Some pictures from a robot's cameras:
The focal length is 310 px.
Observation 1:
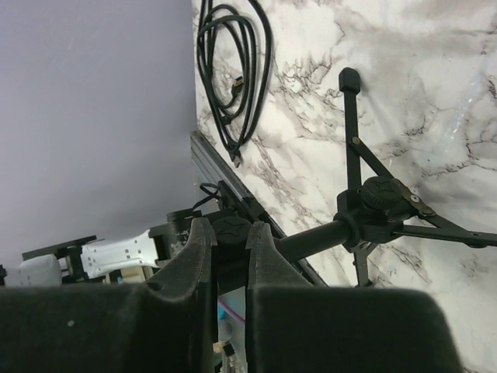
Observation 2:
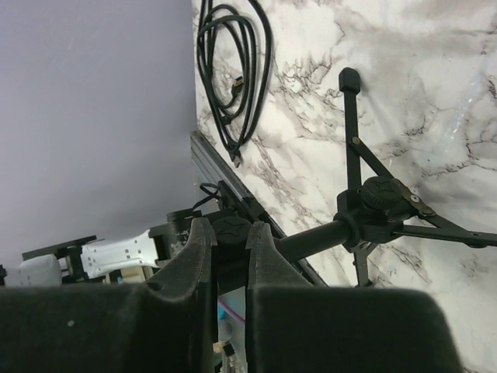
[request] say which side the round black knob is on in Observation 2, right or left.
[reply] right
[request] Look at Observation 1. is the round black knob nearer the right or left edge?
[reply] right
